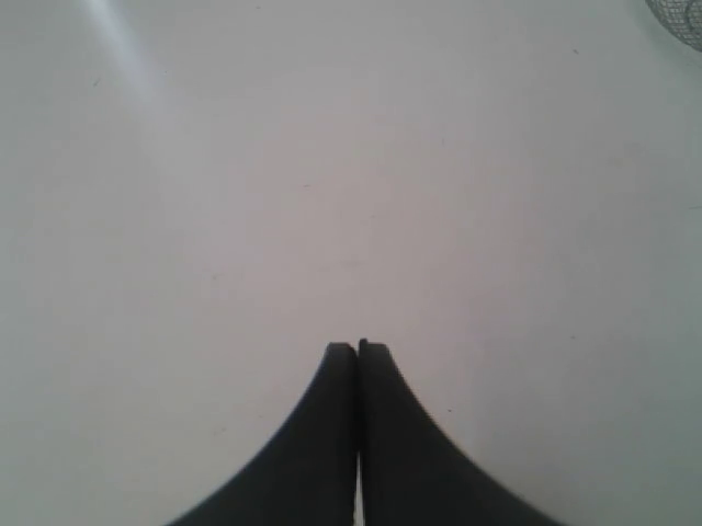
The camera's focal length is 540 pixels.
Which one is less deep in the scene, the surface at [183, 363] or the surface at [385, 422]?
The surface at [385, 422]
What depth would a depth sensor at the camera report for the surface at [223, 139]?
14.4 inches
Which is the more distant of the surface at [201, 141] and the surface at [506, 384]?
The surface at [201, 141]
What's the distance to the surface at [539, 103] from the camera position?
13.4 inches
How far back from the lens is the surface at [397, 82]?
14.9 inches
